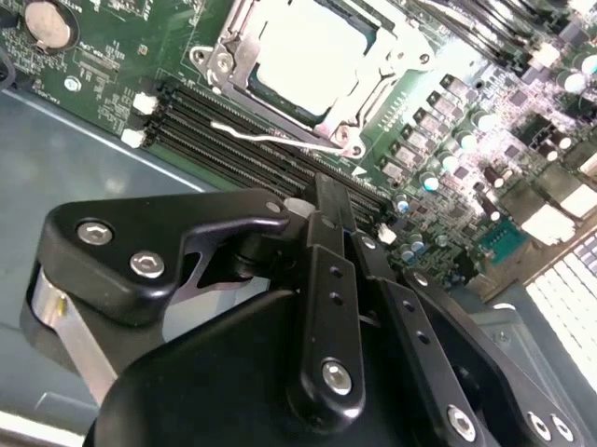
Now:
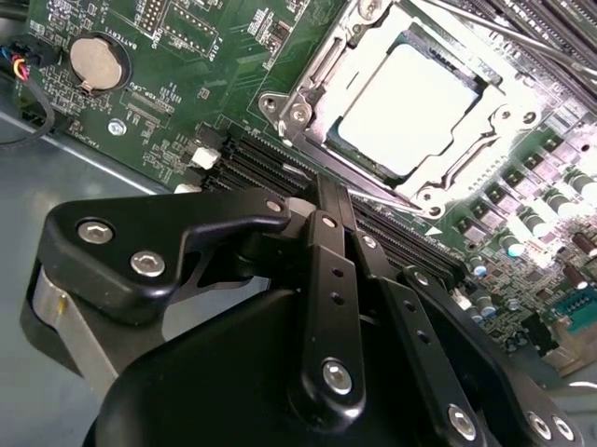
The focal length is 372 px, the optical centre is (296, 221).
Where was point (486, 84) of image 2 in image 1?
[377, 27]
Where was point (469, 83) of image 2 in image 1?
[362, 27]
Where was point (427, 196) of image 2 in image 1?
[344, 135]
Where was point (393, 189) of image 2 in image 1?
[313, 129]
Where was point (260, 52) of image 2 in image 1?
[186, 10]
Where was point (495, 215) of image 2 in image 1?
[408, 151]
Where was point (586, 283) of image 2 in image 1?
[498, 213]
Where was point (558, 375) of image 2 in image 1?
[482, 301]
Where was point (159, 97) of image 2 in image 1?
[105, 54]
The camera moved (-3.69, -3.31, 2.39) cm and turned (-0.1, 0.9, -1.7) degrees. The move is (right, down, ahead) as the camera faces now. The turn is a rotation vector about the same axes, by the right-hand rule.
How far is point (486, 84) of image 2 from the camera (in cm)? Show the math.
Match in image 1: (377, 27)
Lens distortion: small
Without the rotation = (377, 27) rotated by (0.1, -0.9, 1.7) degrees = (377, 29)
Parallax in x = 377 - 486 = -109 px
Pixels from centre = 377 - 296 = 81 px
Depth = (focal length * move right - pixels from centre * move ahead) / parallax = (372 * (-3.69) - 81 * 2.39) / (-109) = (-1372.68 - 193.59) / (-109) = -1566.27 / (-109) = 14.4 cm
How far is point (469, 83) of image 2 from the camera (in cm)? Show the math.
Match in image 1: (362, 27)
Lens distortion: small
Without the rotation = (362, 27) rotated by (0.1, -0.9, 1.7) degrees = (362, 29)
Parallax in x = 362 - 469 = -107 px
Pixels from centre = 362 - 296 = 66 px
Depth = (focal length * move right - pixels from centre * move ahead) / parallax = (372 * (-3.69) - 66 * 2.39) / (-107) = (-1372.68 - 157.74) / (-107) = -1530.42 / (-107) = 14.3 cm
